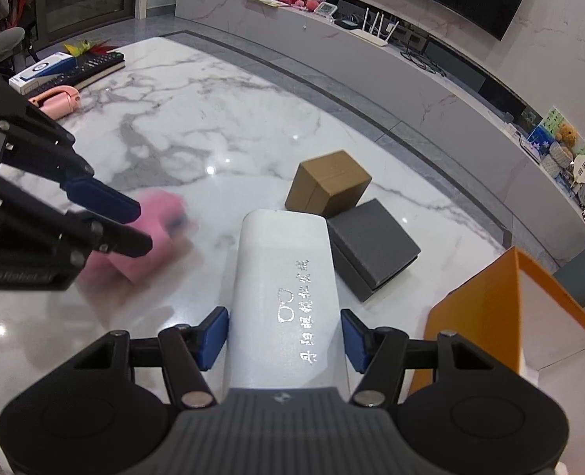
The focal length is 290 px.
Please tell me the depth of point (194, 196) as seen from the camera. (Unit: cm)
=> 26.0 centimeters
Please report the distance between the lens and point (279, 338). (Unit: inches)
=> 4.5 inches
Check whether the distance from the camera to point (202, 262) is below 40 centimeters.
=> yes
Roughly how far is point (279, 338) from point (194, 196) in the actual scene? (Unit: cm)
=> 18.6 centimeters
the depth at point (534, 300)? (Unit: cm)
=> 17.8 centimeters
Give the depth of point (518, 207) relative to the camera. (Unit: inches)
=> 45.9 inches
